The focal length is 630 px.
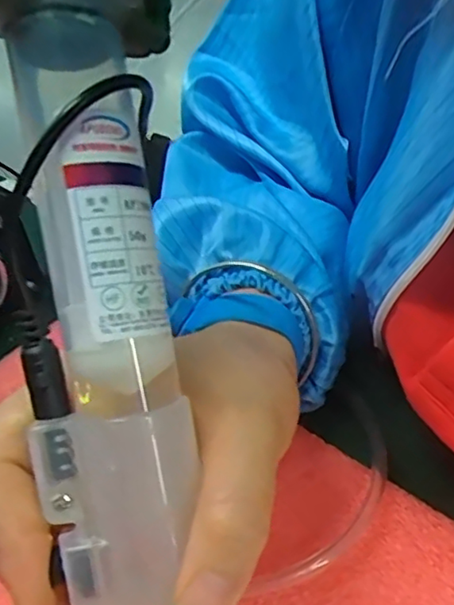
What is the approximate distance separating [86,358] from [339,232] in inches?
6.62

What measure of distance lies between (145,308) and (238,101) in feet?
0.64

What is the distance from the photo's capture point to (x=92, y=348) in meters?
0.14

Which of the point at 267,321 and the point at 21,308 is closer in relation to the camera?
the point at 267,321

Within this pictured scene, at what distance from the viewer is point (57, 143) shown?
0.14 metres

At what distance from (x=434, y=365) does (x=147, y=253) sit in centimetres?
12.3

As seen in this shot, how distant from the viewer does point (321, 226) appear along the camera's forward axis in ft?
0.95

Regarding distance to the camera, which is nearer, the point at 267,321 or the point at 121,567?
the point at 121,567

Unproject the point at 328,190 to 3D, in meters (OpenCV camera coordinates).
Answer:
(0.047, -0.051, 0.294)

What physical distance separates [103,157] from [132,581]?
0.321 ft

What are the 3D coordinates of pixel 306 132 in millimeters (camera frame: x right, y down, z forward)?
(38, -78, 302)

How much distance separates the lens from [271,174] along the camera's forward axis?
12.51 inches

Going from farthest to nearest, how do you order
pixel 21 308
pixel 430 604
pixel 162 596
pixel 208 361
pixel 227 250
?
pixel 21 308 > pixel 227 250 > pixel 430 604 > pixel 208 361 > pixel 162 596

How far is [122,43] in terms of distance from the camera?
0.16 metres

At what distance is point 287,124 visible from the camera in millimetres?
314

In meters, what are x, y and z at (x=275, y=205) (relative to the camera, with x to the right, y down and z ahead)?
(0.021, -0.042, 0.283)

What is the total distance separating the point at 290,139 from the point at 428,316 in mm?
124

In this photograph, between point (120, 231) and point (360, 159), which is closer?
point (120, 231)

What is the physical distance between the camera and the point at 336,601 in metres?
0.21

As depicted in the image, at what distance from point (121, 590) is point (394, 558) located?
12.0 cm

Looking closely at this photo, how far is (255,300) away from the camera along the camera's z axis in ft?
0.78

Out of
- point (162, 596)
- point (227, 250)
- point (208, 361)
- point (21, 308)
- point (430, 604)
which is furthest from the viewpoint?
point (21, 308)

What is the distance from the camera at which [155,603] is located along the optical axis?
0.466 feet
